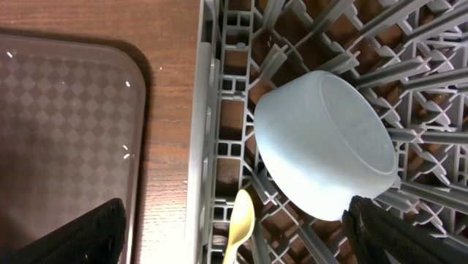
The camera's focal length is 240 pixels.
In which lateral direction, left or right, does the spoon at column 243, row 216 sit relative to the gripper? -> Right for the spoon at column 243, row 216.
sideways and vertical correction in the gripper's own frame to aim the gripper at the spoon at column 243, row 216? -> Shift 0.010m right and 0.100m down.
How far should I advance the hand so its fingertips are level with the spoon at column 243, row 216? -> 0.103m from the fingertips.
